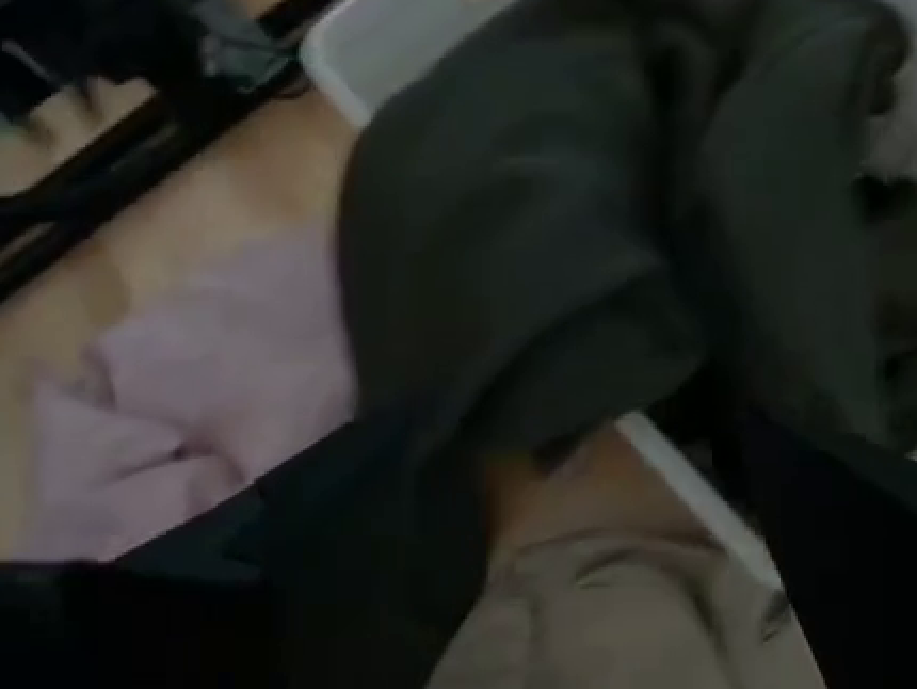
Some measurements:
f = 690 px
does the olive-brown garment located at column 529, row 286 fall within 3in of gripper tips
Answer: No
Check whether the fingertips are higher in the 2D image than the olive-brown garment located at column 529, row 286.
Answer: No
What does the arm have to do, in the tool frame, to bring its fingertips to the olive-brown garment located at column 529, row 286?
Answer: Left 0.2in / down 1.0in / forward 5.7in
